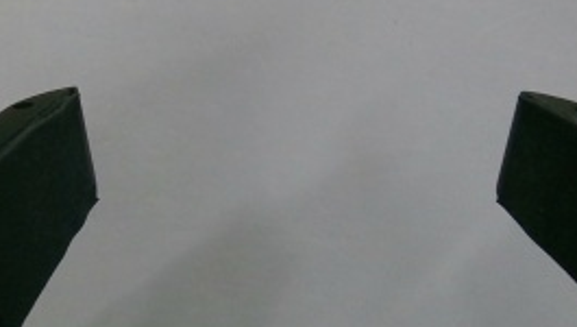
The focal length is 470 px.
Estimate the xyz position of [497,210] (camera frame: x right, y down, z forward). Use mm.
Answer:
(67, 15, 155)

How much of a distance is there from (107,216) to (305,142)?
0.068m

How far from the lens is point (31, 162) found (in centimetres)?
7.3

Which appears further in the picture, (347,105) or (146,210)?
(347,105)

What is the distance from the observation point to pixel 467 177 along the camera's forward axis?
0.523 feet

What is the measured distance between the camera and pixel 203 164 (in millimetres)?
153

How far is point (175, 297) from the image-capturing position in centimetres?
13.3

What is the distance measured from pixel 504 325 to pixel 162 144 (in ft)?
0.386

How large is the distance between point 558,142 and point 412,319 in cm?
7.4

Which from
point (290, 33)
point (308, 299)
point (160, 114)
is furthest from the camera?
point (290, 33)

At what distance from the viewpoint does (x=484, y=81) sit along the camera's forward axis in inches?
7.04

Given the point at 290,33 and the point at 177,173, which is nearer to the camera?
the point at 177,173

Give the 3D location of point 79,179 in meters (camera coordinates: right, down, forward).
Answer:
(-0.040, 0.003, 0.088)

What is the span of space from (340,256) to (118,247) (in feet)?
0.217

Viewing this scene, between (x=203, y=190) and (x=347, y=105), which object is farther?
(x=347, y=105)

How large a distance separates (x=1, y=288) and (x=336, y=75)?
0.133 m

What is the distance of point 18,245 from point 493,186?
5.54 inches

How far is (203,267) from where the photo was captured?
13.8 cm

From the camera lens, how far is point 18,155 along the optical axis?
7.0 centimetres

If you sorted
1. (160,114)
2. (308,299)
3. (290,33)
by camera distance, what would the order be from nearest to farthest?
1. (308,299)
2. (160,114)
3. (290,33)

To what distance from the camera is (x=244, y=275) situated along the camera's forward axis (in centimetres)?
13.8

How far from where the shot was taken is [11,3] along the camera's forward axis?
17.8 cm

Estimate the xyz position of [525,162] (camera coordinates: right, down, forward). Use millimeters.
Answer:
(45, 0, 90)
